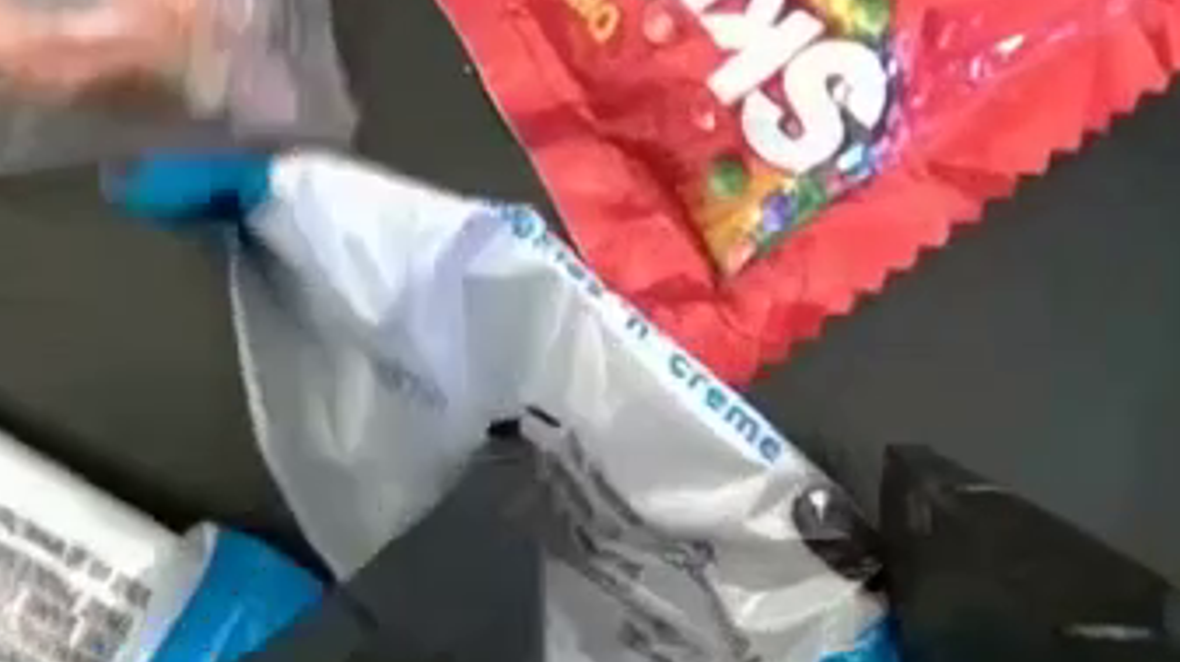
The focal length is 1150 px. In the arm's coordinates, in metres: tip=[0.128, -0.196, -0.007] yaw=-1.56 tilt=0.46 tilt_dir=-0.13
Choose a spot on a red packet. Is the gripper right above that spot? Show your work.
Red packet: pixel (807, 26)
Where the gripper would land: (707, 515)
Offset right in the image ≈ 0.009 m
Offset up in the image ≈ 0.047 m
Image right, in the arm's axes = (cos(yaw), sin(yaw)) = (cos(-1.56), sin(-1.56)) = (0.011, -1.000)
Image up, in the arm's axes = (-sin(yaw), cos(yaw)) = (1.000, 0.011)
Move = offset right · image right + offset up · image up = 0.009 · (0.011, -1.000) + 0.047 · (1.000, 0.011) = (0.047, -0.008) m
Goal = tip + move = (0.128, -0.196) + (0.047, -0.008) = (0.175, -0.204) m
Distance to move = √(0.047² + (-0.008)²) = 0.048 m
Lined up (within 0.02 m)? 0.048 ≥ 0.02, so no
